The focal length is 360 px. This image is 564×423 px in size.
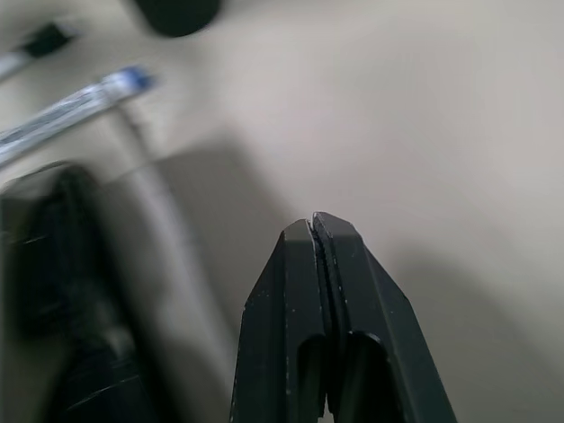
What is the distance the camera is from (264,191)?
0.500 ft

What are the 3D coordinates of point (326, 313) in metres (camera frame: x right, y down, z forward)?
(0.008, 0.019, 0.066)

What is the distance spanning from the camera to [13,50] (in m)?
0.224

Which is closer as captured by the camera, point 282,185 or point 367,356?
point 367,356

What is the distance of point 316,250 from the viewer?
0.080m

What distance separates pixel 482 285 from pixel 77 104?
0.203 meters

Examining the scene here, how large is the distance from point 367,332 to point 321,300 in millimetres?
12

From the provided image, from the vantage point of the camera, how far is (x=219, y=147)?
0.168m

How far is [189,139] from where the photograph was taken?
17.1 cm

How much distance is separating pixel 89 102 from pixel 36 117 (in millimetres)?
29

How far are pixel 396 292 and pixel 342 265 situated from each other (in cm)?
1.1

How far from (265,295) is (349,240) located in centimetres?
2.2

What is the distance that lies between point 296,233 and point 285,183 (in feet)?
0.241

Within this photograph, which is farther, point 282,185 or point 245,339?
point 282,185

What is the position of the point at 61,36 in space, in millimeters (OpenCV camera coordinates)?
(-142, -113, 224)

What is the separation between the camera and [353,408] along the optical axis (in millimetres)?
63

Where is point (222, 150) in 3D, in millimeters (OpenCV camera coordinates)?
(-28, -29, 167)

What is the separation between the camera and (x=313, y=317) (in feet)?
0.202

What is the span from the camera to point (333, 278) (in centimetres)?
6.9

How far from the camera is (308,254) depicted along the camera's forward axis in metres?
0.074
